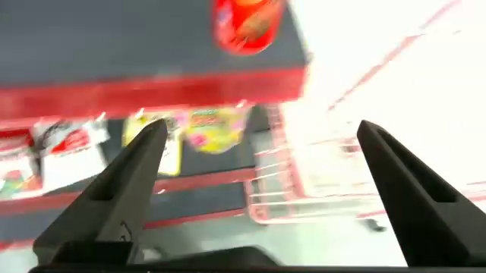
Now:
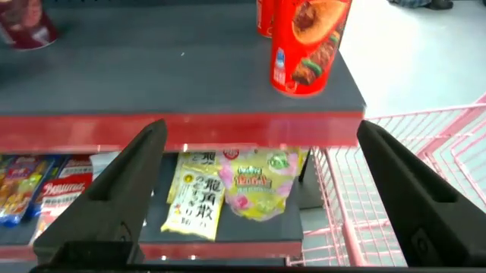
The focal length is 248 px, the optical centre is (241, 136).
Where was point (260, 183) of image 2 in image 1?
[214, 122]
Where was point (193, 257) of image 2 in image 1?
[162, 191]
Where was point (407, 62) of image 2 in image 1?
out of view
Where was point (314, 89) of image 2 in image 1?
[262, 44]
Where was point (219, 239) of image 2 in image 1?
[183, 173]
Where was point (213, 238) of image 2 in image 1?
[175, 174]
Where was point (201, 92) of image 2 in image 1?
[144, 52]
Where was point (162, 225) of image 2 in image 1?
hidden
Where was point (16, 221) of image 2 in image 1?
out of view
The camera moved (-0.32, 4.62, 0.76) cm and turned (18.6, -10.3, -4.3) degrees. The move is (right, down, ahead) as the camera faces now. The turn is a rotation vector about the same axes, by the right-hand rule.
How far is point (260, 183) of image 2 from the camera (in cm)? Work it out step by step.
Same point in image 1: (214, 122)
Lens distortion: small
Corrected for the turn = (214, 122) rotated by (-18.6, 10.3, 4.3) degrees = (257, 204)
Shift in y = 204 - 183 = 21 px
Pixels from centre = 204 - 136 = 68 px
Depth = (focal length * move down - pixels from centre * move ahead) / shift = (248 * 4.62 - 68 * 0.76) / 21 = (1145.76 - 51.68) / 21 = 1094.08 / 21 = 52.1 cm
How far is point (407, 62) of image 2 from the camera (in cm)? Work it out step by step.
Same point in image 1: out of view, so can't triangulate
Depth by eye: about 181.0 cm
